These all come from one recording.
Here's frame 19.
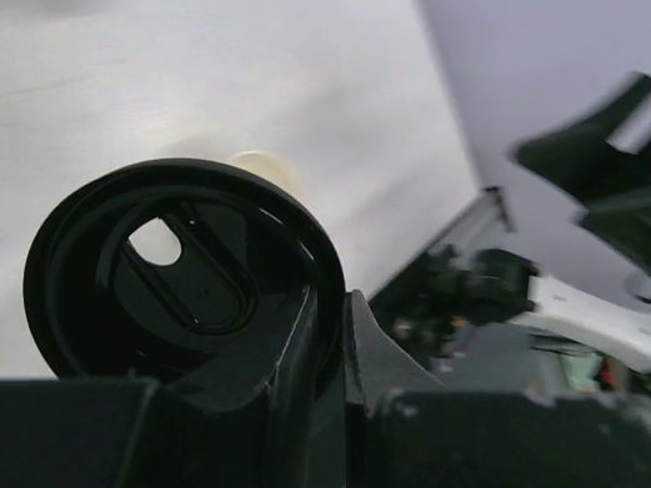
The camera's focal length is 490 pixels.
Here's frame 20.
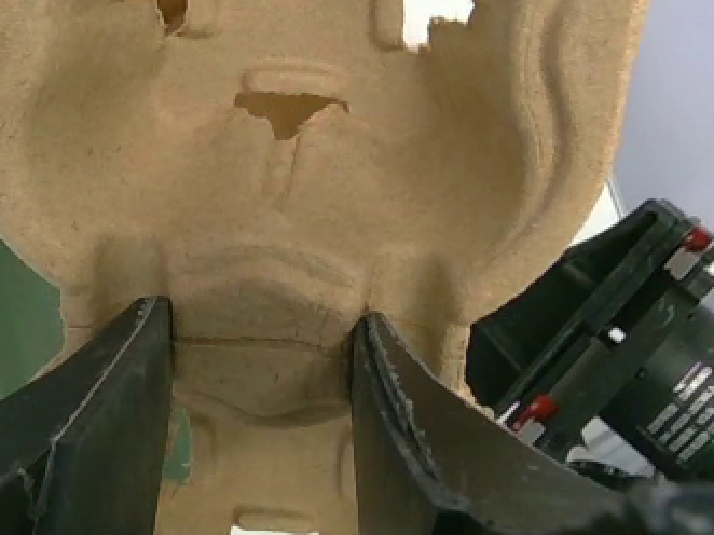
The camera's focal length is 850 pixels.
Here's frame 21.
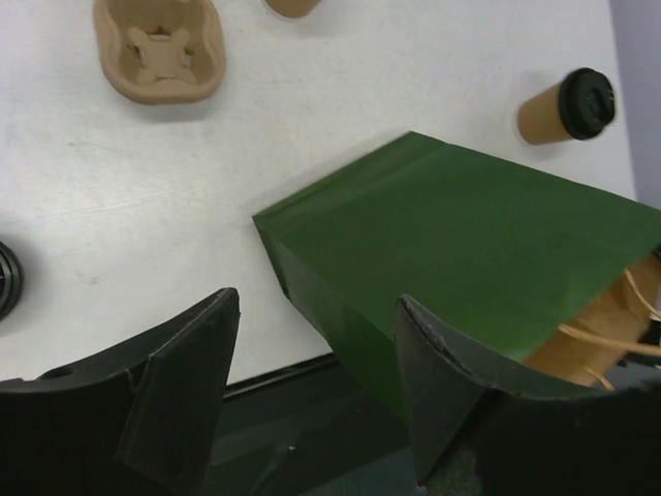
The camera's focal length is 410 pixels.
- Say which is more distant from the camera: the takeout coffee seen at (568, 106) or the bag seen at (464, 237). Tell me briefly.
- My answer is the takeout coffee.
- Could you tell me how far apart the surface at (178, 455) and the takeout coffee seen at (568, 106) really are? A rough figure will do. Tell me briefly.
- I get 56 cm.
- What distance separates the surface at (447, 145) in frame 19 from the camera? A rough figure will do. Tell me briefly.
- I'd say 79 cm.
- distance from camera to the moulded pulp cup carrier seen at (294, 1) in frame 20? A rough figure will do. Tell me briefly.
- I'd estimate 16 cm.
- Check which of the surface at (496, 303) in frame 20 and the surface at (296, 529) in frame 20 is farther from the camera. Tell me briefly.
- The surface at (296, 529) in frame 20 is the farther one.
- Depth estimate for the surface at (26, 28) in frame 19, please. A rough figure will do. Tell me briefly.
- 37 cm.
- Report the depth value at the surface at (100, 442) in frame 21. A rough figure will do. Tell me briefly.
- Somewhere near 6 cm.
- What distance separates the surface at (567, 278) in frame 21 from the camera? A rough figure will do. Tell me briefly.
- Somewhere near 24 cm.
